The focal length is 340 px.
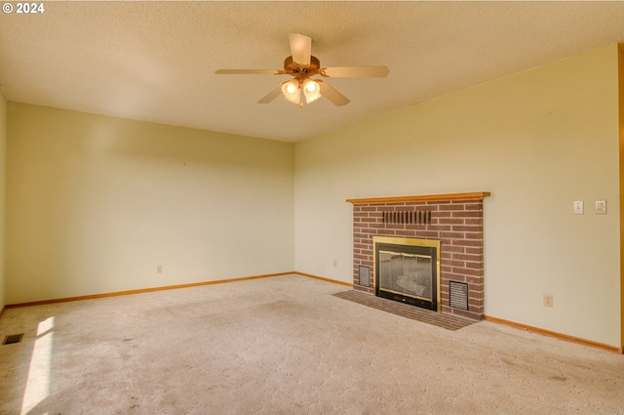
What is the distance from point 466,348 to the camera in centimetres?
271

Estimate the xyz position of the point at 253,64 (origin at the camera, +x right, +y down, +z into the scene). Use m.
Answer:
(-0.52, -1.27, 2.99)

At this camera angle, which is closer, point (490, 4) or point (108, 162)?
point (490, 4)

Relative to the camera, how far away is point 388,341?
112 inches

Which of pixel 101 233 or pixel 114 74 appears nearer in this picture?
pixel 114 74

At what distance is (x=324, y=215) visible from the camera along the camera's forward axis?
18.4 ft

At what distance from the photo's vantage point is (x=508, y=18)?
2287 millimetres

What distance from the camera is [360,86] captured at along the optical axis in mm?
3498

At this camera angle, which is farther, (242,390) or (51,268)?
(51,268)

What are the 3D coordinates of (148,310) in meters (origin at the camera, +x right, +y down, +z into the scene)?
(-1.86, 1.17, 3.83)

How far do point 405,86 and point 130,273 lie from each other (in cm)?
427

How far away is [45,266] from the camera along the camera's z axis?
4129 millimetres

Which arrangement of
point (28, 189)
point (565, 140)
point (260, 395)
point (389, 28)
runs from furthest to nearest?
point (28, 189) → point (565, 140) → point (389, 28) → point (260, 395)

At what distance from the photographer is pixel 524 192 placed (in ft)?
10.4

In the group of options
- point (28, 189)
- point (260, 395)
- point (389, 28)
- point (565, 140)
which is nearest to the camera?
point (260, 395)

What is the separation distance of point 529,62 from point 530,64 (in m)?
0.08

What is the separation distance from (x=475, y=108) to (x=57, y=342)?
453 cm

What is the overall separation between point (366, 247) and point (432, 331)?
1732mm

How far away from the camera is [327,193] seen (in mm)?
5539

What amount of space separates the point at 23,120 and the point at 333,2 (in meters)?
4.10

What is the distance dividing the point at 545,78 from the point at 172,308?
14.8ft

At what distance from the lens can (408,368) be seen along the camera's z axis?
235 centimetres

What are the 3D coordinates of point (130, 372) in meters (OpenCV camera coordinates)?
(-1.25, 1.13, 2.31)
